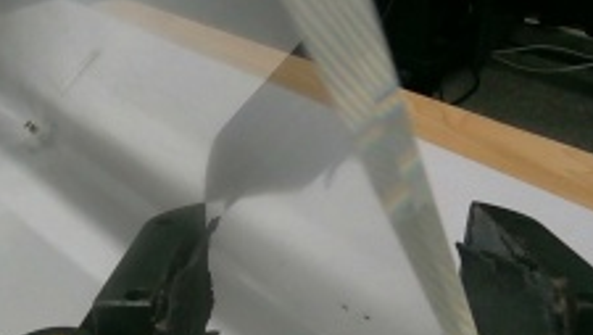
Is the gap between the camera and the spot at pixel column 507, row 188 smaller than 8 inches?
No
How much distance lies between the spot at pixel column 583, row 93 and the spot at pixel column 80, row 159, point to point?
66.3 inches
Is the spot at pixel column 565, row 178 farther from the camera than the spot at pixel column 583, row 93?
No
quick check: the spot at pixel column 549, row 54 or the spot at pixel column 512, row 243 closer to cam?
The spot at pixel column 512, row 243
At what distance from the camera does the spot at pixel column 201, row 283 appear?
3.5 inches
camera to the spot at pixel column 80, row 159 distance pls
13.6 inches
